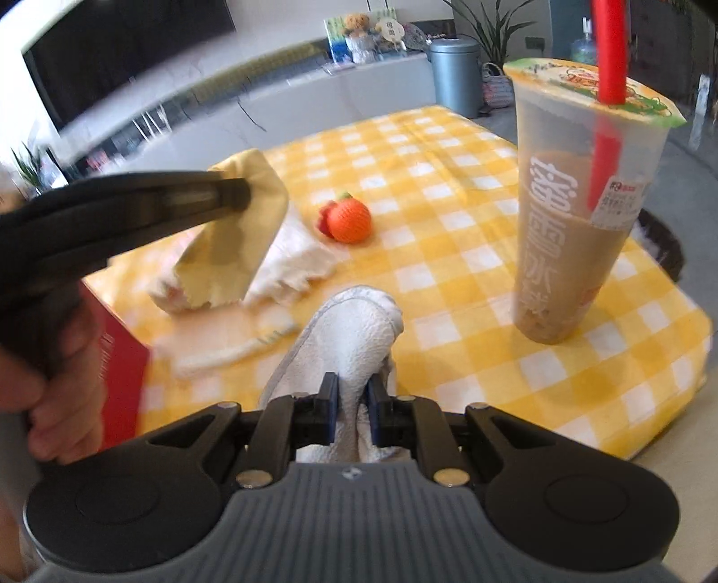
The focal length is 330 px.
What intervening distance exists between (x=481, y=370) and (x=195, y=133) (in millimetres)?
1613

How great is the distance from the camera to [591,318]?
19.6cm

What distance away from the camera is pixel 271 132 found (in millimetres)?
1404

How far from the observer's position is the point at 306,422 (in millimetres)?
88

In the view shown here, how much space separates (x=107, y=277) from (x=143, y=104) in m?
1.57

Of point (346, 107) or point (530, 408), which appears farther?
point (346, 107)

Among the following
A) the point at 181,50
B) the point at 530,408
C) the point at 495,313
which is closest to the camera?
the point at 530,408

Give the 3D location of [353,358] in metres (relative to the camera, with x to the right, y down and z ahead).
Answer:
(-0.001, 0.021, 0.123)

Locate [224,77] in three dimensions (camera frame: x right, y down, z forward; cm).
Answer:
(-66.5, -114.2, 132.8)

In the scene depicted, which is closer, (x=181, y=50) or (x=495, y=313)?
(x=495, y=313)

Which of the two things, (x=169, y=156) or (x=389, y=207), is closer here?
(x=389, y=207)

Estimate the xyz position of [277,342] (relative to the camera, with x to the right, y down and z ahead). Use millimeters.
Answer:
(-59, 30, 248)

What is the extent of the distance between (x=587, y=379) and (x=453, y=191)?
222mm

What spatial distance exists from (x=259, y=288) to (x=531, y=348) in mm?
207

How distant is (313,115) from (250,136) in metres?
0.32

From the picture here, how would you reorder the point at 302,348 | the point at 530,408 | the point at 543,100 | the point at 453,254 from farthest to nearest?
the point at 453,254
the point at 530,408
the point at 302,348
the point at 543,100

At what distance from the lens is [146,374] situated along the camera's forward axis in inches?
10.02

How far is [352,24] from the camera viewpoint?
1.21 m

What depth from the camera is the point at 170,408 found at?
0.23 meters

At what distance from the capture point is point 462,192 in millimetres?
312

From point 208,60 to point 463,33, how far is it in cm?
136.4

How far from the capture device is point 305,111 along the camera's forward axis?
1364 millimetres

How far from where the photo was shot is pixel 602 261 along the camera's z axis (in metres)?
0.12
